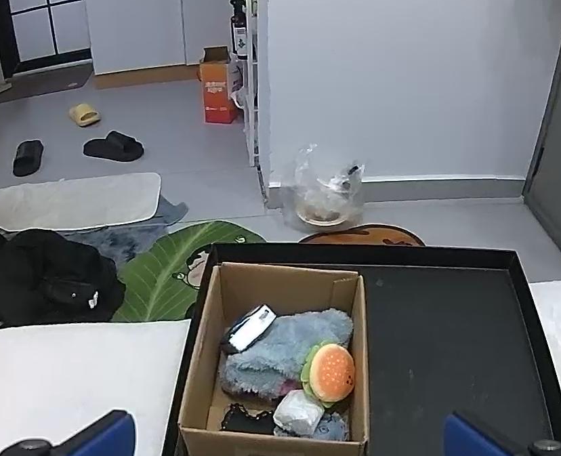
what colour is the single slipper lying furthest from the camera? yellow
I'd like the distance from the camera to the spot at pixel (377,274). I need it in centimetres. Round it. about 65 cm
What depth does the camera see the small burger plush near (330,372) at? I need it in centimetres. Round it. about 45 cm
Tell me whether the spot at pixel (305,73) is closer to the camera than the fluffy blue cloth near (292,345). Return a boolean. false
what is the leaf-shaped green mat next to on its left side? it's next to a black, bunched-up fabric item.
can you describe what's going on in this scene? an open cardboard box holding a few soft items sits on a black surface with a raised rim. behind it is a grey floor with mats, slippers and a clear plastic bag by a white wall. parts of two blue and black gripper-like pieces show at the bottom corners.
